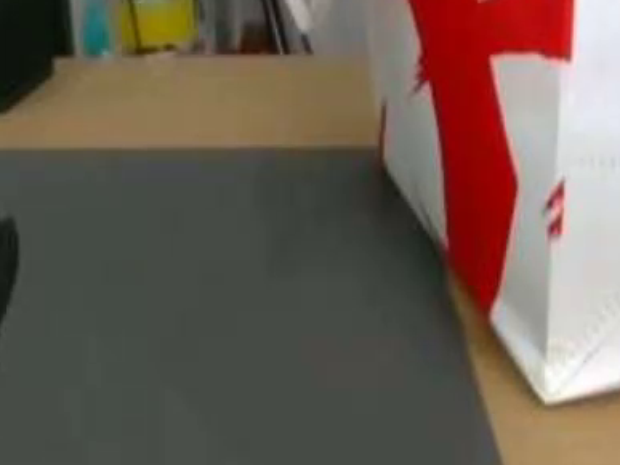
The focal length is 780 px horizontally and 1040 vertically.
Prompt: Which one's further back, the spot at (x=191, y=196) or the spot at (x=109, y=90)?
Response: spot at (x=109, y=90)

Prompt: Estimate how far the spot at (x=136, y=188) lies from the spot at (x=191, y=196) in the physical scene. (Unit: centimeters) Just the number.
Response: 4.6

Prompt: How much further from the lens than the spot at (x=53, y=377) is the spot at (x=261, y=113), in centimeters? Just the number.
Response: 33.2

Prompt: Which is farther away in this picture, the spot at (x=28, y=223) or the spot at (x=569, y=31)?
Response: spot at (x=28, y=223)

